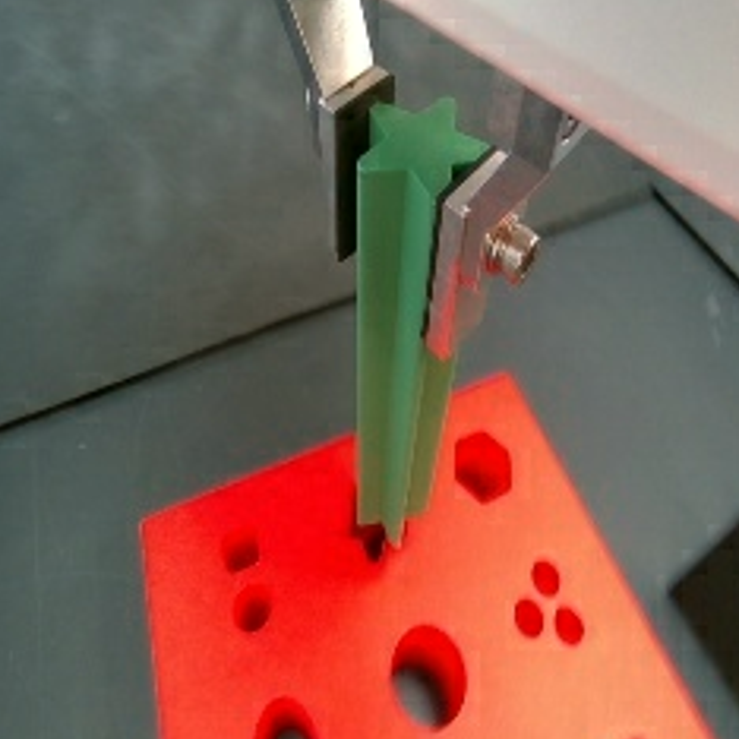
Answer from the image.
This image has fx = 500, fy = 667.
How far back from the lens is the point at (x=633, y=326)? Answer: ~0.423m
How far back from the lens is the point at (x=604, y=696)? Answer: ~0.229m
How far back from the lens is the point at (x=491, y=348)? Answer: ~0.399m
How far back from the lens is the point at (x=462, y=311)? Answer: ~0.128m
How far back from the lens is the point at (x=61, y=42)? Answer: ~0.320m
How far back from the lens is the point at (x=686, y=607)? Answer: ~0.296m
